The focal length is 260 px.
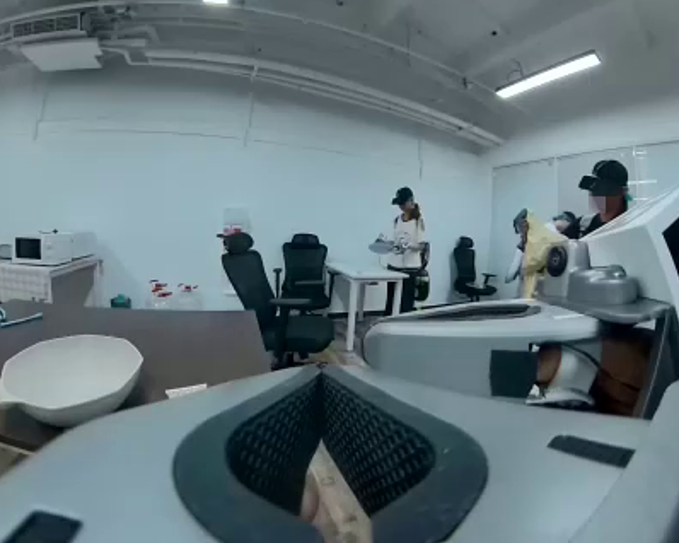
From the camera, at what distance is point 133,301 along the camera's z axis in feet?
8.067

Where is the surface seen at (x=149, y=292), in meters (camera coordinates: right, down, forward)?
(-2.015, 0.273, 2.358)

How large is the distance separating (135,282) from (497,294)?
5.558m

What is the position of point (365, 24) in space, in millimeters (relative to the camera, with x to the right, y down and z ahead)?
(411, -3208, 2505)

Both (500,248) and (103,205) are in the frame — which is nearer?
(103,205)

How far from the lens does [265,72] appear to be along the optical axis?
236.9cm

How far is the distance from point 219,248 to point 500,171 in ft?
16.387

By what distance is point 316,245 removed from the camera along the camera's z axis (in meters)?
3.121

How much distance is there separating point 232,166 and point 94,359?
9.273 feet

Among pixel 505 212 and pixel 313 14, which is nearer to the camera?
pixel 313 14

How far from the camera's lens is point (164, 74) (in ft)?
7.465

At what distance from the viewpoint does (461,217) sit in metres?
4.407

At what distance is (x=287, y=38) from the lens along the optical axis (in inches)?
94.26

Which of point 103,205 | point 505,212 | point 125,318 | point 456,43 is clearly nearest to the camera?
point 125,318

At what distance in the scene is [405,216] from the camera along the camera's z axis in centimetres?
296.5

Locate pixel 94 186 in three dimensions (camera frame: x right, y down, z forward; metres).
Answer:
(-2.832, -0.911, 2.148)

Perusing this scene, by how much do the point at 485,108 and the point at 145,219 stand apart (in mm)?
5860

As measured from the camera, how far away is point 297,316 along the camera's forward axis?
207.8 cm

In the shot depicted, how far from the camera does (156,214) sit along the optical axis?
2.491 metres

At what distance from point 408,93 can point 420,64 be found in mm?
471

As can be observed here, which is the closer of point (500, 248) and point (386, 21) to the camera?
point (386, 21)

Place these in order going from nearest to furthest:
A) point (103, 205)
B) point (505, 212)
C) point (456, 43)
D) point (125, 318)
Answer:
point (125, 318) → point (103, 205) → point (456, 43) → point (505, 212)

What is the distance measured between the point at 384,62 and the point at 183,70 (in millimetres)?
2842
